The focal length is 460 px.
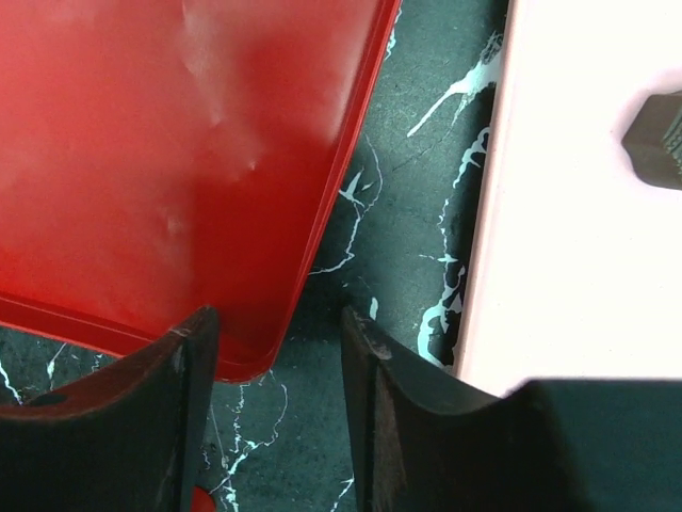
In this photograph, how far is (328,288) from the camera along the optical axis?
150mm

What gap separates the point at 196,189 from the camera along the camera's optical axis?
135mm

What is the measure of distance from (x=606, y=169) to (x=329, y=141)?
8.0 centimetres

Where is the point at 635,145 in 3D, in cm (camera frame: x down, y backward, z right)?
(-3.0, -13.2, 8.0)

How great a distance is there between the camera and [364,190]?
0.139 metres

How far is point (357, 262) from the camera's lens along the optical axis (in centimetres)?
14.7

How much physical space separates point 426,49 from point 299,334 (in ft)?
0.309

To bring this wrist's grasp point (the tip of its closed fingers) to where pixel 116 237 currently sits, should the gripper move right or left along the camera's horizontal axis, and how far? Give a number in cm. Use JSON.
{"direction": "left", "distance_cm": 5.0}

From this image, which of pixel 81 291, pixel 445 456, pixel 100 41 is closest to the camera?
pixel 445 456

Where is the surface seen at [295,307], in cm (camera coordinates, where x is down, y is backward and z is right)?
(1.7, -15.1, -1.5)

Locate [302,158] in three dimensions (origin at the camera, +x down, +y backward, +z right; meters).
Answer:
(-0.028, -0.134, -0.012)

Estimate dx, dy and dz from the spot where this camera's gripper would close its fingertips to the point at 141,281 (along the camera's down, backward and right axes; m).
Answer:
(-0.011, 0.004, -0.044)

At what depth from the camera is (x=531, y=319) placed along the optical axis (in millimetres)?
153

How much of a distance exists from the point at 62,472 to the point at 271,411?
4.77 inches

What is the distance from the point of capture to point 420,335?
0.157 m

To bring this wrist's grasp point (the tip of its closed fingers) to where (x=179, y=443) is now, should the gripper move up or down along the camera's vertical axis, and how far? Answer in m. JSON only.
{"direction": "down", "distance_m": 0.018}

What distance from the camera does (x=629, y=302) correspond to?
153mm

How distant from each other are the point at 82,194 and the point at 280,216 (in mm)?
61

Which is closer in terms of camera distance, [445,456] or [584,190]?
[445,456]

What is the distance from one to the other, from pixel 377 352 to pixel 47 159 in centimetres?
11.2

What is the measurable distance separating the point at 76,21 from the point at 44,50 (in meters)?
0.012

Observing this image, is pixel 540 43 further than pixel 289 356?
No

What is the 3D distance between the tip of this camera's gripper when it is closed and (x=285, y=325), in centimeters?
0.4

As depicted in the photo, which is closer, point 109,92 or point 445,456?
point 445,456

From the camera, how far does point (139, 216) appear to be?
0.137m

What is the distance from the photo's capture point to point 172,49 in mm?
122

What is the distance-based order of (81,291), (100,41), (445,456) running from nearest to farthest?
(445,456)
(100,41)
(81,291)
